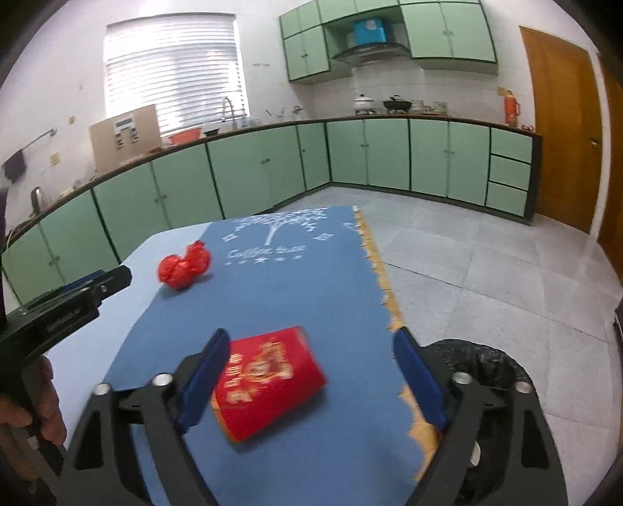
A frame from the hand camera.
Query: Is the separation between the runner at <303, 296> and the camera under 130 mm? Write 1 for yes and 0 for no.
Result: 0
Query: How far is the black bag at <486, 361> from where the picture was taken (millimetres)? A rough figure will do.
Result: Looks like 353 mm.
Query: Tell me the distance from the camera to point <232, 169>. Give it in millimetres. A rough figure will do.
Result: Around 1688 mm.
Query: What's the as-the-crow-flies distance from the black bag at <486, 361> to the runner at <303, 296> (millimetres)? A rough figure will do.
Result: That's roughly 395 mm.
